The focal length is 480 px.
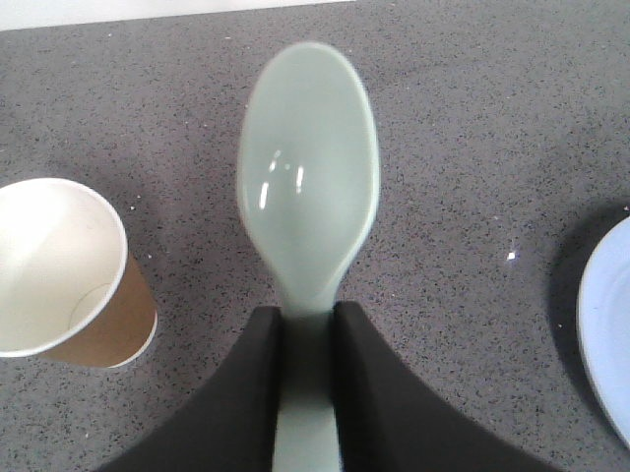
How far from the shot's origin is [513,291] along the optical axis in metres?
0.364

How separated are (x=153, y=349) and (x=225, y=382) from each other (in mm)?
270

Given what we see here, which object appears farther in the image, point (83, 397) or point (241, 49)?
point (241, 49)

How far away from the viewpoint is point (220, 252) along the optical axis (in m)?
0.364

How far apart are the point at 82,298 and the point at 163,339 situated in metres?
0.061

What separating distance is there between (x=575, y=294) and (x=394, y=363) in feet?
1.096

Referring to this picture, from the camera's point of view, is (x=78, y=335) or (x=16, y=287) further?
(x=16, y=287)

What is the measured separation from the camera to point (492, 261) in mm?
374

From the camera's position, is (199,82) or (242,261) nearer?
(242,261)

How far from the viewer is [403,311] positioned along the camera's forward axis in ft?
1.157

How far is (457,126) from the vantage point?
43.4 cm

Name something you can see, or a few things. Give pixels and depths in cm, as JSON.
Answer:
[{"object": "spoon", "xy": [311, 177], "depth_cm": 11.5}]

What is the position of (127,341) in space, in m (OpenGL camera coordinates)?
(-0.101, -0.072, -0.277)

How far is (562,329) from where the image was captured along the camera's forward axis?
0.352 m

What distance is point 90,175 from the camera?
15.30 inches

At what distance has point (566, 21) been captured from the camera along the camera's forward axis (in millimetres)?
505

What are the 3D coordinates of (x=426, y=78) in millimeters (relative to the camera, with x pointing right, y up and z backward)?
(114, 128, -459)

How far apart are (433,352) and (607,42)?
37.9 cm
